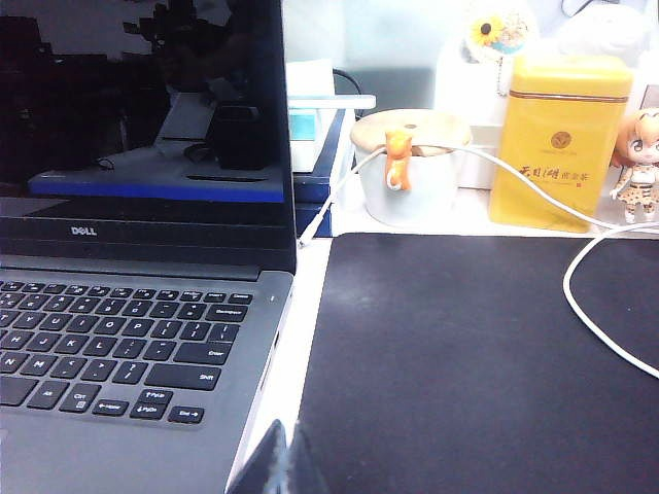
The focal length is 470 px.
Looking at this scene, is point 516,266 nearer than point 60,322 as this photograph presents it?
No

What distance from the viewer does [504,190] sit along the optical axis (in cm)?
40.7

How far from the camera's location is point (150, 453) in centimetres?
22.5

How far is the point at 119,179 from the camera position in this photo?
32.5 cm

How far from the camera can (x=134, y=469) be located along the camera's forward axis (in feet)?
0.714

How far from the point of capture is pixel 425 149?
369 millimetres

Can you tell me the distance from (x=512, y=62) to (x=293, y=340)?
0.300m

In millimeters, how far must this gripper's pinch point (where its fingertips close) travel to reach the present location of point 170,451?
160

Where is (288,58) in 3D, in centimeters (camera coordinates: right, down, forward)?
(-6.0, -24.2, 60.6)

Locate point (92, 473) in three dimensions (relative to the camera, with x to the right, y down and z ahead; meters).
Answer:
(-0.112, 0.105, 0.216)

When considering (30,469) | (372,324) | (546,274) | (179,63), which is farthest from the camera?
(546,274)

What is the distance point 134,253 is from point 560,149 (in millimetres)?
341

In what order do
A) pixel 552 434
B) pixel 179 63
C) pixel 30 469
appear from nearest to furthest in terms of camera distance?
1. pixel 30 469
2. pixel 552 434
3. pixel 179 63

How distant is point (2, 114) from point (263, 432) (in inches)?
10.41

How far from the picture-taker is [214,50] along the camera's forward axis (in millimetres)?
273

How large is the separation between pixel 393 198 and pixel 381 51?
0.923 ft

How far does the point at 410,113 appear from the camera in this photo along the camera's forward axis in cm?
43.5

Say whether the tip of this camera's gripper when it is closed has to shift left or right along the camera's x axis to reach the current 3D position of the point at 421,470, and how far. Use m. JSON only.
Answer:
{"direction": "right", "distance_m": 0.051}

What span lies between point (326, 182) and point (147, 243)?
15.2cm

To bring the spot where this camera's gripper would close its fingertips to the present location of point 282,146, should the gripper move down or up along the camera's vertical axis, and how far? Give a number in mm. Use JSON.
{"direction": "up", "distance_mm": 100}

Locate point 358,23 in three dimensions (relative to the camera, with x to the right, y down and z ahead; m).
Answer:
(0.029, -0.273, 0.577)

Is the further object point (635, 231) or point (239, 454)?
point (635, 231)

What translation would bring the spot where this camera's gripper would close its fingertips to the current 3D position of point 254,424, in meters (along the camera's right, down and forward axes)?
(-0.035, 0.060, 0.160)

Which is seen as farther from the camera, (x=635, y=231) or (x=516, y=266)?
(x=635, y=231)

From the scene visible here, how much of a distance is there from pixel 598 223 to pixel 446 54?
8.07 inches

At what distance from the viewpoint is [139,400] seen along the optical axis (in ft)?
0.820

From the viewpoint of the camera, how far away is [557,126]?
1.199ft
